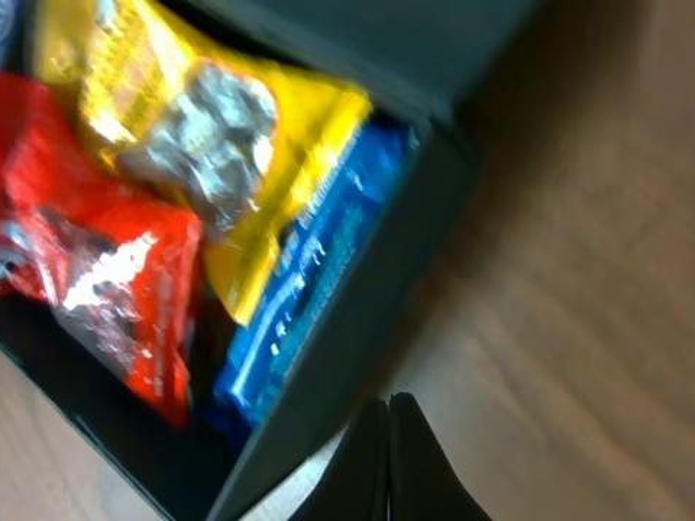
The spot at pixel (377, 394) — depth?
23.7 cm
The spot at pixel (23, 148) — depth?
21.9 cm
The spot at pixel (443, 96) — depth?
14.9 cm
The spot at pixel (65, 398) — depth?
22.1 cm
The spot at pixel (578, 91) — depth?
19.2 cm
The spot at pixel (539, 106) — depth?
19.9 cm
Need depth of the spot at pixel (133, 452) from the camera.
21.5 cm
